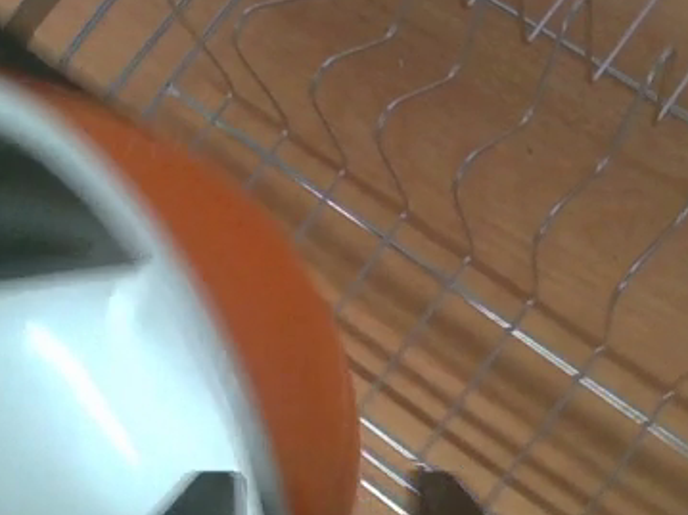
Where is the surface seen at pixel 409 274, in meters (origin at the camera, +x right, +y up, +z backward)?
(0.028, -0.007, -0.325)

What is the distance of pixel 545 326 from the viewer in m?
0.317

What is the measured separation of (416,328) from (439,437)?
4.6 cm

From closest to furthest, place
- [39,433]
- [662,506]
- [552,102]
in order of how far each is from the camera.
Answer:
[39,433] → [662,506] → [552,102]

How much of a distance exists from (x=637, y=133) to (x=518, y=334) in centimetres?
10.2

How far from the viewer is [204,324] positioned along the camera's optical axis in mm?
81

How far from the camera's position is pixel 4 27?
4.56 inches

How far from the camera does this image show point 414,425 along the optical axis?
1.030ft

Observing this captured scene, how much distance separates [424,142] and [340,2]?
79mm

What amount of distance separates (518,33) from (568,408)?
0.544 feet

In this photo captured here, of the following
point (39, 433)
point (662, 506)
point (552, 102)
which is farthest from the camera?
point (552, 102)

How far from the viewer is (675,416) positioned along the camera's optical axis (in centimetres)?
30.6

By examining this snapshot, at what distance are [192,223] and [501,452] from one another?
24.7 cm

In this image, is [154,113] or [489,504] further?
[154,113]

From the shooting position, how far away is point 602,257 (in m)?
0.319

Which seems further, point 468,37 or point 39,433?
point 468,37

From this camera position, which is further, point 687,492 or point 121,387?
point 687,492

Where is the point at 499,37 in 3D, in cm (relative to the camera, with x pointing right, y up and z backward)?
(7.0, 9.9, -34.0)

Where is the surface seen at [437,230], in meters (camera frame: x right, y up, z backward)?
(0.040, 0.012, -0.327)

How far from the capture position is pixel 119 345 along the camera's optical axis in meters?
0.164

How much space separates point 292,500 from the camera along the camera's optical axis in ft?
0.276

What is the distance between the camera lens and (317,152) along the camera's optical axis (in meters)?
0.338

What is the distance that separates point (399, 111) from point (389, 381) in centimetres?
11.9
